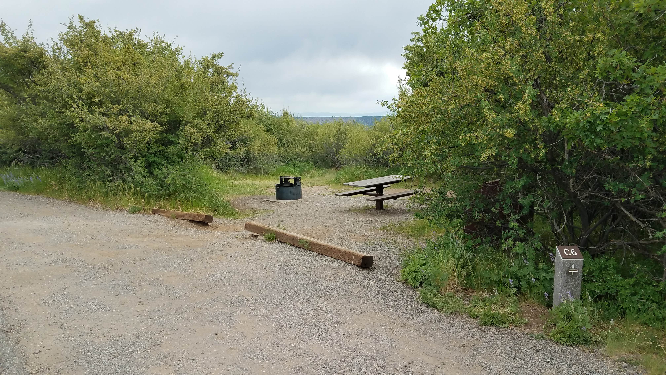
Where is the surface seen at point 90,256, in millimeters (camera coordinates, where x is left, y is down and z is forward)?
(3246, 921, 5703)

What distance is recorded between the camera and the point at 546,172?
398 cm

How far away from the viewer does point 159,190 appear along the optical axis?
9.37 meters

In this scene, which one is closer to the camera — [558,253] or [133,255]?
[558,253]

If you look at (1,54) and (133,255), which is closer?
(133,255)

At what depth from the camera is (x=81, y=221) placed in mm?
7898

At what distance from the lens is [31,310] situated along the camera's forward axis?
3.88m

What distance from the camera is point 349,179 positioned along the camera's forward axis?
16.0 meters

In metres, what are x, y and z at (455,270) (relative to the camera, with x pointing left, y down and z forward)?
(-1.25, 0.85, 4.36)

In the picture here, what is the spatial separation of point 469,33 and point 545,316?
3393mm

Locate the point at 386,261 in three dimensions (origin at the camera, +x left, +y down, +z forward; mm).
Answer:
(-690, 950, 5504)

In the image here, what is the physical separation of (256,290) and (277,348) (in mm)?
1346

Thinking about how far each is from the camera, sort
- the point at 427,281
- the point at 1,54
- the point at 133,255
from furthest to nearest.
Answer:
the point at 1,54 > the point at 133,255 > the point at 427,281

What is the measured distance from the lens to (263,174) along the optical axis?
64.2 feet

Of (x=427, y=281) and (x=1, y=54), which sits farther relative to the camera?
(x=1, y=54)

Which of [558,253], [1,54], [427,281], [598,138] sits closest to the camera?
[598,138]

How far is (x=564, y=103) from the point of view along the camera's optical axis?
131 inches

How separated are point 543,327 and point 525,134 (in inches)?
64.7

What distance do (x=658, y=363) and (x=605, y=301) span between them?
2.66ft

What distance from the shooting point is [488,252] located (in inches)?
183

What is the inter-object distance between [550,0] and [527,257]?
2.36m

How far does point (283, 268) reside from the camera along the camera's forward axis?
206 inches

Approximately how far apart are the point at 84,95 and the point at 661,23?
393 inches
